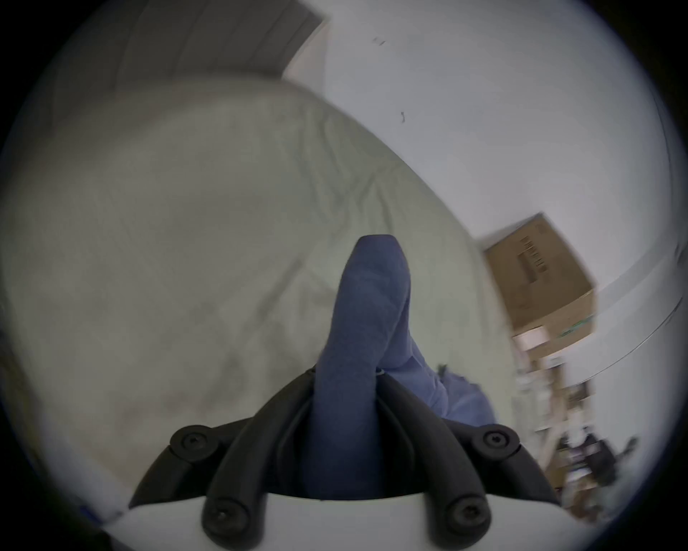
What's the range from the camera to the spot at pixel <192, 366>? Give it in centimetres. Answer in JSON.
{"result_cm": 12.3}
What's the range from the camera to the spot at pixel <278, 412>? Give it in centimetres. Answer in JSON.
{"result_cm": 6.1}
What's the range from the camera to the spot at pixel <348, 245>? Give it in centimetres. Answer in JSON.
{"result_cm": 30.3}
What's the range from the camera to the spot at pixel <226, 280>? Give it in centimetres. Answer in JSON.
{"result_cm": 17.4}
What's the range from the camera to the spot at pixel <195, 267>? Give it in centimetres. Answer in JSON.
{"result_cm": 15.9}
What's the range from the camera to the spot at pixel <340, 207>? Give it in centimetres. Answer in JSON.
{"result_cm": 34.3}
